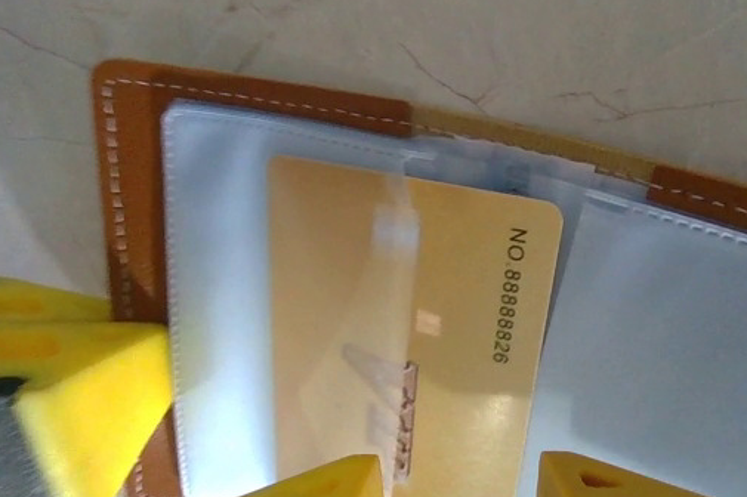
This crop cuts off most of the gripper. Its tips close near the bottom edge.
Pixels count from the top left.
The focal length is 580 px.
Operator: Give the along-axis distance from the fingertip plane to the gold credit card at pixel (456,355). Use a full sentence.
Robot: Counting only the direction the gripper points, the gold credit card at pixel (456,355) is ahead of the jaw tips by 0.019 metres.
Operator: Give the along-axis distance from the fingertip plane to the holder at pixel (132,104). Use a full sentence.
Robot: Counting only the direction the gripper points, the holder at pixel (132,104) is ahead of the jaw tips by 0.041 metres.
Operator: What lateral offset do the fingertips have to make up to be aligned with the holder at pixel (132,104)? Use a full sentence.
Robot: The lateral move that lines the hand up with the holder at pixel (132,104) is 0.060 metres left.
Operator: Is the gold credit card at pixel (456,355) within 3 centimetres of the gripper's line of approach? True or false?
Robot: True.
